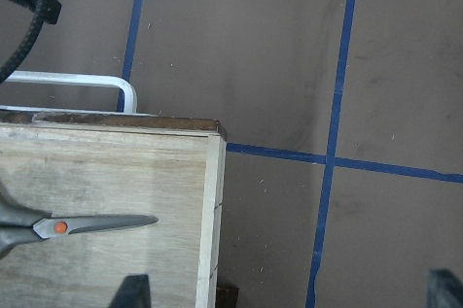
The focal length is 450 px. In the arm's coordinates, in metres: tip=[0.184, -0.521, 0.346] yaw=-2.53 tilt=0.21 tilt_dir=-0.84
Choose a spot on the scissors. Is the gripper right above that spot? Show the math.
Scissors: at (26, 221)
Where the gripper would land: (273, 204)
Offset right in the picture ≈ -0.214 m
Offset up in the picture ≈ 0.000 m
Picture right, in the arm's axes = (cos(yaw), sin(yaw)) = (cos(-2.53), sin(-2.53)) = (-0.819, -0.574)
Picture up, in the arm's axes = (-sin(yaw), cos(yaw)) = (0.574, -0.819)
Move = offset right × picture right + offset up × picture up = -0.214 × (-0.819, -0.574) + 0.000 × (0.574, -0.819) = (0.175, 0.123) m
Goal = tip + move = (0.184, -0.521) + (0.175, 0.123) = (0.359, -0.398) m
Length of the move = √(0.175² + 0.123²) = 0.214 m
Lined up (within 0.02 m)? 0.214 ≥ 0.02, so no
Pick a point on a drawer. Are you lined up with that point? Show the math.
Drawer: at (133, 178)
Where the gripper would land: (273, 204)
Offset right in the picture ≈ -0.124 m
Offset up in the picture ≈ 0.034 m
Picture right, in the arm's axes = (cos(yaw), sin(yaw)) = (cos(-2.53), sin(-2.53)) = (-0.819, -0.574)
Picture up, in the arm's axes = (-sin(yaw), cos(yaw)) = (0.574, -0.819)
Move = offset right × picture right + offset up × picture up = -0.124 × (-0.819, -0.574) + 0.034 × (0.574, -0.819) = (0.121, 0.043) m
Goal = tip + move = (0.184, -0.521) + (0.121, 0.043) = (0.305, -0.478) m
Length of the move = √(0.121² + 0.043²) = 0.128 m
Lined up (within 0.02 m)? 0.128 ≥ 0.02, so no
